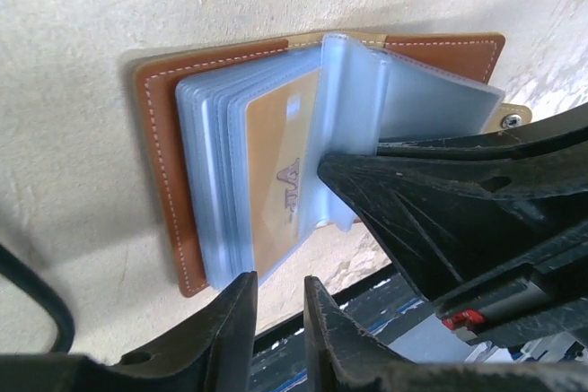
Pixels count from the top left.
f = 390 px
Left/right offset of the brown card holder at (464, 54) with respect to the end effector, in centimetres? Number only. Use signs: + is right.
9.1
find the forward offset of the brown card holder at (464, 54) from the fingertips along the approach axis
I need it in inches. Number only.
4.3
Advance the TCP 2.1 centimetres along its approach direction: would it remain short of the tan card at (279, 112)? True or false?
true
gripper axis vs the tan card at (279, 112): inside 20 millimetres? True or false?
false
